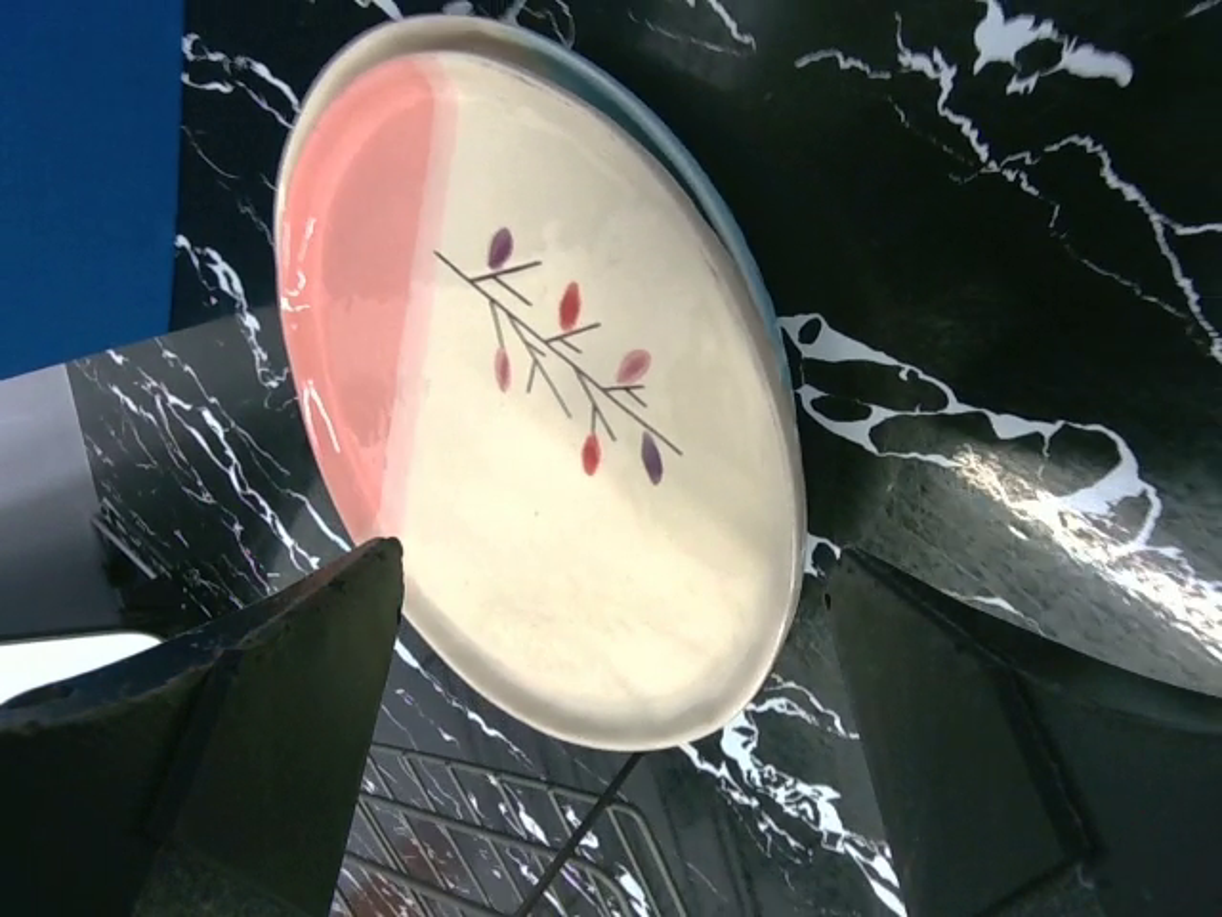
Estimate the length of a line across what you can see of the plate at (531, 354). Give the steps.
Physical span ≈ 19.7 cm
Edges: (445, 49), (644, 747)
Span in pixels = √((644 − 445)² + (747 − 49)²) = 726 px
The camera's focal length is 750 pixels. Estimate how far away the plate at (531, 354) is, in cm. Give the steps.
Depth = focal length × physical span / span in pixels = 750 × 19.7 / 726 = 20.4 cm
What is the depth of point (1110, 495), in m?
0.15
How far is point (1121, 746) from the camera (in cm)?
6.1
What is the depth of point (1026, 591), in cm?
16.9
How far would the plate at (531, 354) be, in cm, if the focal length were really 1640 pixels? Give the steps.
Depth = focal length × physical span / span in pixels = 1640 × 19.7 / 726 = 44.5 cm
